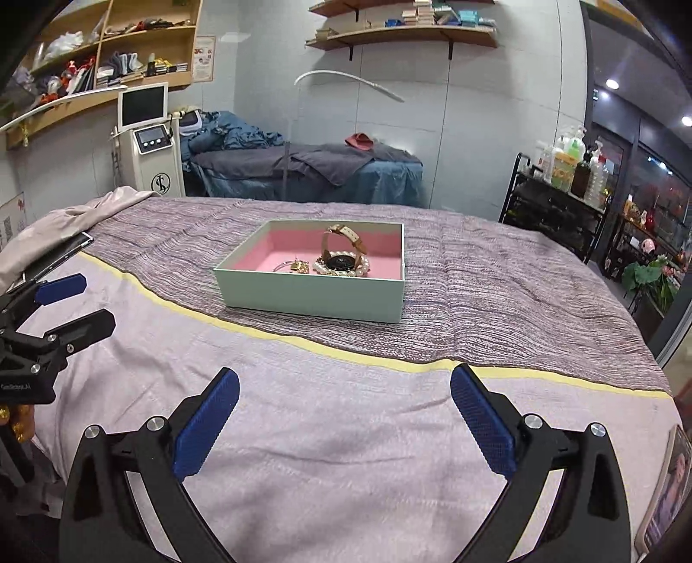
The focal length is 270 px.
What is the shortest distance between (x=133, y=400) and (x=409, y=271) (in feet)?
1.107

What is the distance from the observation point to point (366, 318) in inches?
10.01

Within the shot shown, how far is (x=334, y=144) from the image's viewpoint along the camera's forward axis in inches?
38.75

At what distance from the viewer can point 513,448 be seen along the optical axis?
0.056 meters

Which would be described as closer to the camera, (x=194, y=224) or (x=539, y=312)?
(x=539, y=312)

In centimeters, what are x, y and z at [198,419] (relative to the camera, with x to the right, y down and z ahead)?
(-4.9, 4.2, 7.1)

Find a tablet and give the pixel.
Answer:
(61, 256)

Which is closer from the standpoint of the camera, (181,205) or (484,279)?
(484,279)

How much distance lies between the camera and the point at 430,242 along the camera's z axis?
15.17 inches

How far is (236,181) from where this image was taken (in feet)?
4.167

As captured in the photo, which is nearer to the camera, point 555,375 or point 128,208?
point 555,375

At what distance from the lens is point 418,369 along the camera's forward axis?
20.5cm

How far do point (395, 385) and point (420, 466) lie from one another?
7.1 cm

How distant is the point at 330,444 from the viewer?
0.146 meters

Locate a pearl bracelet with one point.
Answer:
(361,269)

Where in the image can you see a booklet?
[666, 490]

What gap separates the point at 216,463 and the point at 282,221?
0.319 metres

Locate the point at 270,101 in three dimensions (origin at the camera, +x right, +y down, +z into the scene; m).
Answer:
(-0.655, -1.657, 1.809)

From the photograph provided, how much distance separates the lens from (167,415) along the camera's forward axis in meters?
0.158

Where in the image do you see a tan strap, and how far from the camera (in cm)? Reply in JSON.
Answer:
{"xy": [347, 233], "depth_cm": 30.7}

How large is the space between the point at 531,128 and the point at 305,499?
4.714 ft
